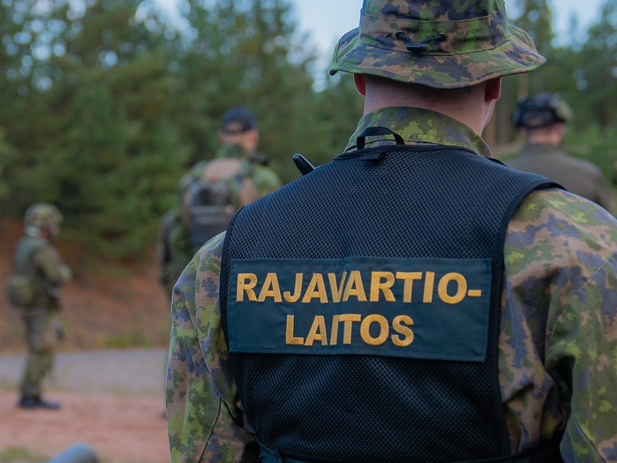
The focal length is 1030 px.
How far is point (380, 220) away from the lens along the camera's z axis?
6.38 ft

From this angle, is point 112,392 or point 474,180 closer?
point 474,180

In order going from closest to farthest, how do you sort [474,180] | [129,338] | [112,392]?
[474,180], [112,392], [129,338]

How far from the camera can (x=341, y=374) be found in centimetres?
192

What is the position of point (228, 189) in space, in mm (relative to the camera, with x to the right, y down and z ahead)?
(-601, -317, 7654)

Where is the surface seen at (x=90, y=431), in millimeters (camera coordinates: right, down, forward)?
(-2054, 1880, 9532)

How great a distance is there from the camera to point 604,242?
1.79m

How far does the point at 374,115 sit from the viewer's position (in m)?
2.10

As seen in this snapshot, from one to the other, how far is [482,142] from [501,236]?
0.95 ft

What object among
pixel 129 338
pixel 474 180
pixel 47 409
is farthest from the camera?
pixel 129 338

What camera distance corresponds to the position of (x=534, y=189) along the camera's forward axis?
1.87 metres

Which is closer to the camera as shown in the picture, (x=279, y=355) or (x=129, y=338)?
(x=279, y=355)

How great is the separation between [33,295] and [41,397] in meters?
1.44

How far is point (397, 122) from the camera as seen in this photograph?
206cm

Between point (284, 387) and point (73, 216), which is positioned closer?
point (284, 387)

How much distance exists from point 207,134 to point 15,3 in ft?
22.2

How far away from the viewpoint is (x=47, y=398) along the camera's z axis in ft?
39.8

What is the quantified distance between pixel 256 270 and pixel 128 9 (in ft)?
86.0

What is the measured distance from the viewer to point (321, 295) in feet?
6.40

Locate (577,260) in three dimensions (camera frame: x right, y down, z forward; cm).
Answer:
(45, 5, 178)

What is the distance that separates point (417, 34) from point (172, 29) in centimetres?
2930

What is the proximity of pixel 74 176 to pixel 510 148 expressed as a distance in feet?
135

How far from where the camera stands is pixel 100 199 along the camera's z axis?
85.5ft
